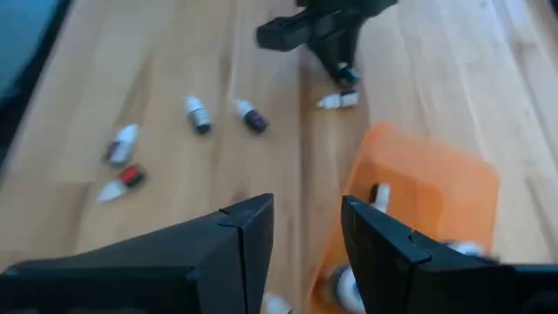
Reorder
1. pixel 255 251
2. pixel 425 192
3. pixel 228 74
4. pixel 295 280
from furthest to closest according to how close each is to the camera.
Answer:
1. pixel 228 74
2. pixel 425 192
3. pixel 295 280
4. pixel 255 251

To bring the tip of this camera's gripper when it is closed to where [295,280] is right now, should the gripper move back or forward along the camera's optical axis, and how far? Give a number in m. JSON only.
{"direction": "forward", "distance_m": 0.158}

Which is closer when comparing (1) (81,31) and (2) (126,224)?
(2) (126,224)

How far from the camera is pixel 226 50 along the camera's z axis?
366 millimetres

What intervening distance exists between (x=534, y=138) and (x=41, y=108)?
0.584 m

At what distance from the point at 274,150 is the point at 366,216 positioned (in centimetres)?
23.7

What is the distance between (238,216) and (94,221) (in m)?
0.270

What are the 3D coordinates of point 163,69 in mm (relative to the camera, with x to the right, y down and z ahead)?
(-151, -110, 348)

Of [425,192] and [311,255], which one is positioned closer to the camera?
[311,255]

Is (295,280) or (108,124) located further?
(108,124)

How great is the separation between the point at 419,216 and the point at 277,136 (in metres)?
0.176

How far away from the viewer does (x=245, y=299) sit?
0.210 ft

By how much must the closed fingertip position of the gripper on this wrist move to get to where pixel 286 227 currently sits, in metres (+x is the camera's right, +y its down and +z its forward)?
(-0.009, 0.052, 0.176)

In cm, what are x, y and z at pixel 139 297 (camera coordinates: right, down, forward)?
(-1.9, 1.8, 3.6)

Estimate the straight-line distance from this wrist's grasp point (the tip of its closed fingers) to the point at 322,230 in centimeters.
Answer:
18.7

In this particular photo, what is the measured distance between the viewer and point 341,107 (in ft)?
1.125

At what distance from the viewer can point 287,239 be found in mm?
281

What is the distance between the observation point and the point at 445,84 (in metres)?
0.367

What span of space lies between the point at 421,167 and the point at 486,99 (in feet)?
0.471

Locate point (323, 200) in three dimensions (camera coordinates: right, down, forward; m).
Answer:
(0.041, 0.045, 0.298)

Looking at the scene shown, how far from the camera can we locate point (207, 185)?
11.68 inches

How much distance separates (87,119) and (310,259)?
0.949 ft

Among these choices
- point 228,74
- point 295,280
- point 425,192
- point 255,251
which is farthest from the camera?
point 228,74

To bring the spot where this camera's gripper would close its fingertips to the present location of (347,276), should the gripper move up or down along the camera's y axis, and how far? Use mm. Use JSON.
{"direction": "down", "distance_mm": 61}

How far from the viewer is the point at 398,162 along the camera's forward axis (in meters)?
0.318

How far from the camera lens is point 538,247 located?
11.50 inches

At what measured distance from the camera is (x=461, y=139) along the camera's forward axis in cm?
33.5
